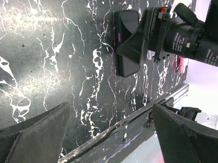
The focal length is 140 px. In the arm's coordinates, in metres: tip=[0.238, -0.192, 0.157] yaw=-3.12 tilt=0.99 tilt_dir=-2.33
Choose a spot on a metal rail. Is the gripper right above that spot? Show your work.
Metal rail: at (119, 132)
Spot straight below the gripper: (51, 85)
Gap right in the picture ≈ 0.184 m
Gap up in the picture ≈ -0.168 m
Picture right, in the arm's axes = (cos(yaw), sin(yaw)) = (cos(-3.12), sin(-3.12)) = (-1.000, -0.022)
Picture up, in the arm's axes = (-sin(yaw), cos(yaw)) = (0.022, -1.000)
Move = gap right × picture right + gap up × picture up = 0.184 × (-1.000, -0.022) + (-0.168) × (0.022, -1.000) = (-0.188, 0.164) m
Goal = tip + move = (0.238, -0.192) + (-0.188, 0.164) = (0.050, -0.028) m
Length of the move = √((-0.188)² + 0.164²) = 0.249 m
Lined up (within 0.02 m)? 0.249 ≥ 0.02, so no
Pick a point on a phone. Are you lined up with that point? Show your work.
Phone: at (126, 67)
Spot straight below the gripper: (51, 85)
Gap right in the picture ≈ 0.183 m
Gap up in the picture ≈ 0.020 m
Picture right, in the arm's axes = (cos(yaw), sin(yaw)) = (cos(-3.12), sin(-3.12)) = (-1.000, -0.022)
Picture up, in the arm's axes = (-sin(yaw), cos(yaw)) = (0.022, -1.000)
Move = gap right × picture right + gap up × picture up = 0.183 × (-1.000, -0.022) + 0.020 × (0.022, -1.000) = (-0.183, -0.024) m
Goal = tip + move = (0.238, -0.192) + (-0.183, -0.024) = (0.055, -0.216) m
Length of the move = √((-0.183)² + (-0.024)²) = 0.185 m
Lined up (within 0.02 m)? 0.185 ≥ 0.02, so no
